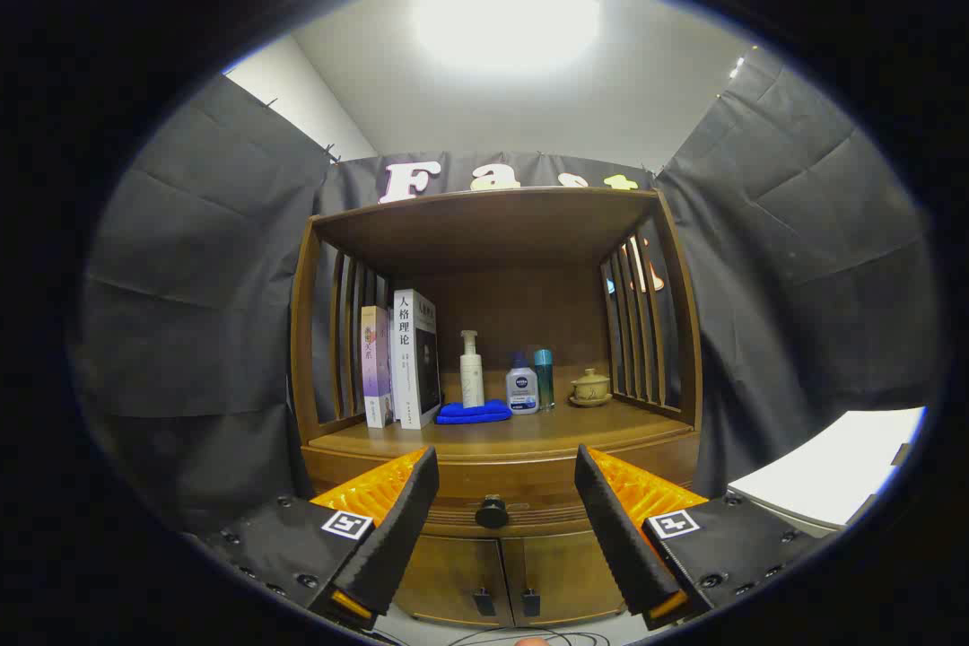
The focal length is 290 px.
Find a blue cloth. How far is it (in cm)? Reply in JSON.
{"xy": [492, 411], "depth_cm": 50.9}
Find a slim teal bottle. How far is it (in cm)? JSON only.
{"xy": [544, 357], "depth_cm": 58.3}
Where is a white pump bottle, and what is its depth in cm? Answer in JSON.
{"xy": [467, 362], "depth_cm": 57.1}
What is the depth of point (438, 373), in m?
0.66
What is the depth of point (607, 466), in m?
0.12
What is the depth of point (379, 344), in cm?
47.6
